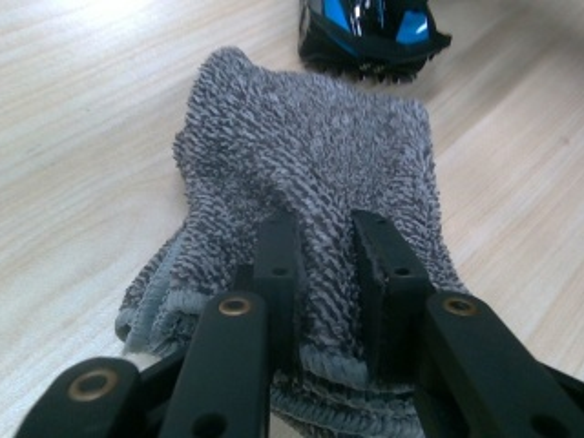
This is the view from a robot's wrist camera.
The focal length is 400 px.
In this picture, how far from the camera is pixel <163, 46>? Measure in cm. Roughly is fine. around 20 cm
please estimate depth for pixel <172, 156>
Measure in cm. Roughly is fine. around 17 cm
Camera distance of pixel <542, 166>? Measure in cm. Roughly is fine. around 21 cm
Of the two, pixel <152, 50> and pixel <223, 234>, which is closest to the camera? pixel <223, 234>
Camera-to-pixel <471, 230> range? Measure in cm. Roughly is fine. around 19 cm
